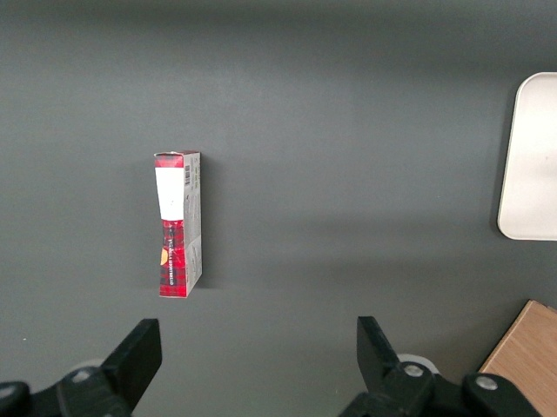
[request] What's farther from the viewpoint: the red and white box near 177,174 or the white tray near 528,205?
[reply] white tray
